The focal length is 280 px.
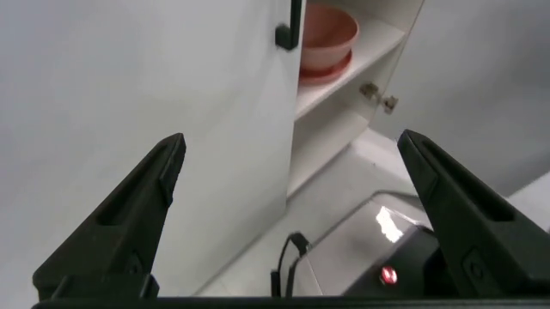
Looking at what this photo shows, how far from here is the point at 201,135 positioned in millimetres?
277

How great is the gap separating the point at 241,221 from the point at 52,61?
37.2 cm

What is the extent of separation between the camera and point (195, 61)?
0.729 ft

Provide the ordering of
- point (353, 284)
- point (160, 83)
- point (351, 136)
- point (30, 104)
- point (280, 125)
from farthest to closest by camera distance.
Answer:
1. point (351, 136)
2. point (353, 284)
3. point (280, 125)
4. point (160, 83)
5. point (30, 104)

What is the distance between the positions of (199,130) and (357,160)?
704 mm

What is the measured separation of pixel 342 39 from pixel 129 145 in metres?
0.42

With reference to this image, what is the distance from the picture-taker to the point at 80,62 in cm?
16.1

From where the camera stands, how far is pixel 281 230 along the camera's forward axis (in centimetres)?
75.3

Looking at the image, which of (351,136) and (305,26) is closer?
(305,26)

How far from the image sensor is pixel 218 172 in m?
0.34

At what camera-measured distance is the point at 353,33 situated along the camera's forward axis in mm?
481

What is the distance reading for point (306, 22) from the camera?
1.700 ft

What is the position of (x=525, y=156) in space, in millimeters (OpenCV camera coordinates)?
(563, -4, 635)

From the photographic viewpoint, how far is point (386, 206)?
1.863 feet

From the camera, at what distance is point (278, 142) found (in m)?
0.42

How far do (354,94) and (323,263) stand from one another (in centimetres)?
47.6

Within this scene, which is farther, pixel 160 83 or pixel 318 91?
pixel 318 91

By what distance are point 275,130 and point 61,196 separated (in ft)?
0.83

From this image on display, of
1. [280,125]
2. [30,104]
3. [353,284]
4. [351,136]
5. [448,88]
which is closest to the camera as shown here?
[30,104]

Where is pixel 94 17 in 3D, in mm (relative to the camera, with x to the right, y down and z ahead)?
(-100, -77, 153)

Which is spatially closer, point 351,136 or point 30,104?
point 30,104

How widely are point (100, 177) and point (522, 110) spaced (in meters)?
0.74

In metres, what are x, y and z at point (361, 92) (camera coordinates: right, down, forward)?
(0.230, -0.179, 0.761)
